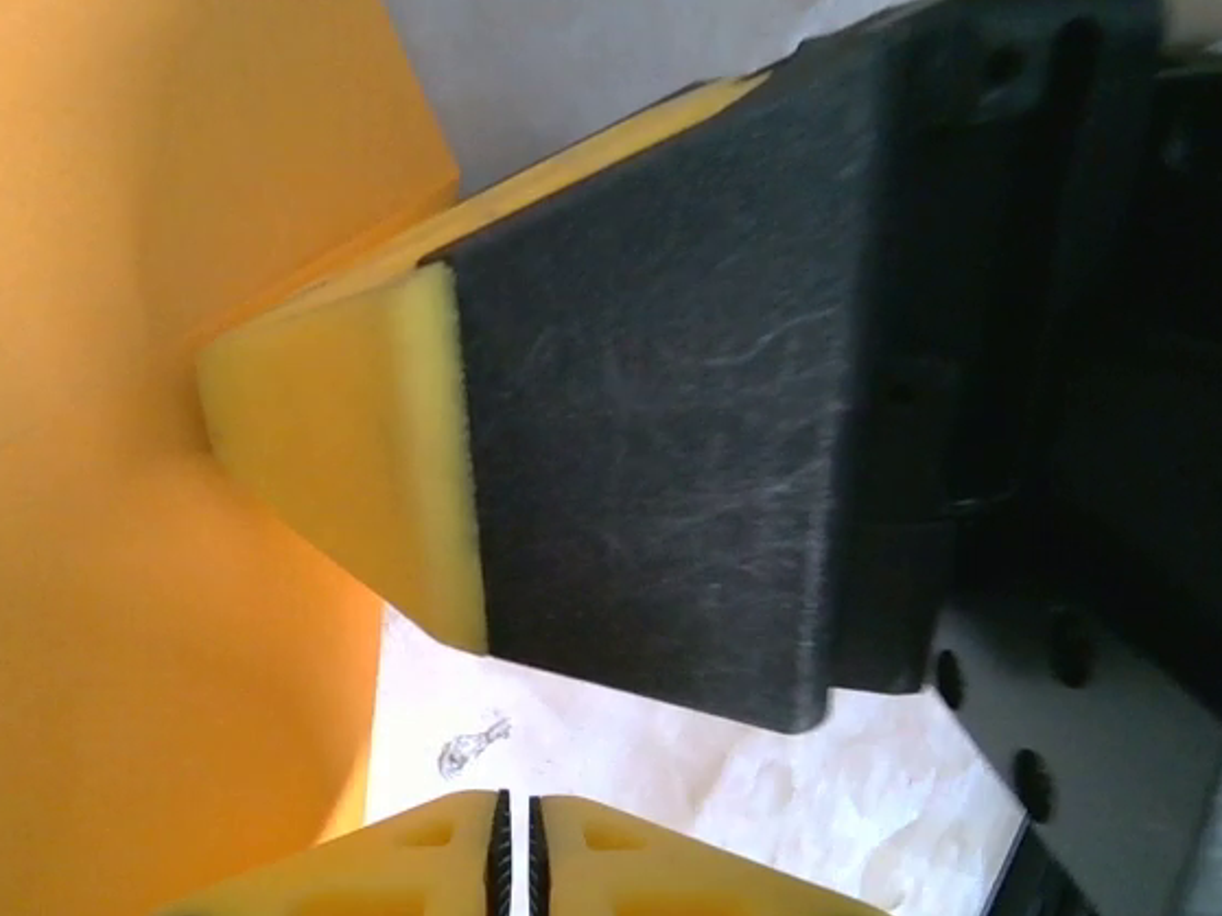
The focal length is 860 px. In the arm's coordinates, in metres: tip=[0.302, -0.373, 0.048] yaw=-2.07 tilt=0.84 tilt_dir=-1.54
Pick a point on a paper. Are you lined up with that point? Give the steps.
Paper: at (71, 646)
Spot straight below the gripper: (360, 761)
Error right in the picture ≈ -0.037 m
Error up in the picture ≈ 0.021 m
Picture right, in the arm's axes = (cos(yaw), sin(yaw)) = (cos(-2.07), sin(-2.07)) = (-0.479, -0.878)
Picture up, in the arm's axes = (-sin(yaw), cos(yaw)) = (0.878, -0.479)
Move = error right × picture right + error up × picture up = -0.037 × (-0.479, -0.878) + 0.021 × (0.878, -0.479) = (0.036, 0.022) m
Goal = tip + move = (0.302, -0.373) + (0.036, 0.022) = (0.338, -0.351) m
Length of the move = √(0.036² + 0.022²) = 0.042 m
Lined up (within 0.02 m)? 0.042 ≥ 0.02, so no
